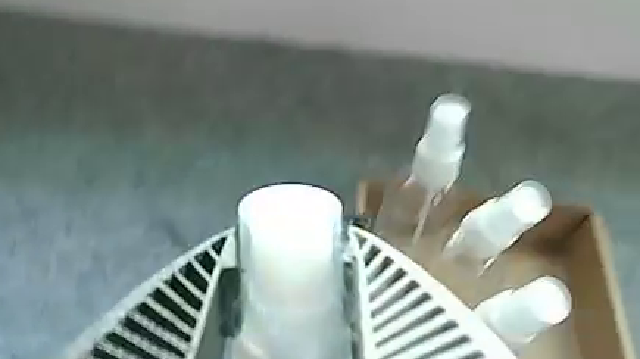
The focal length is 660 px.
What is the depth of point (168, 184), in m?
0.459
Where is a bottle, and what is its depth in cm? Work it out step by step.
Location: (518, 314)
Opposite edges: (515, 290), (542, 330)
Apparent span = sqrt((542 - 515)**2 + (330 - 290)**2) = 48 px
Physical span ~ 1.9 cm
Depth = focal length * physical span / apparent span = 660 * 1.9 / 48 = 26.1 cm
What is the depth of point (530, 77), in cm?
55.0
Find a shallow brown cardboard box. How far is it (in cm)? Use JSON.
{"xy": [584, 358], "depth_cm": 39.6}
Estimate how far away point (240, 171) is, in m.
0.470
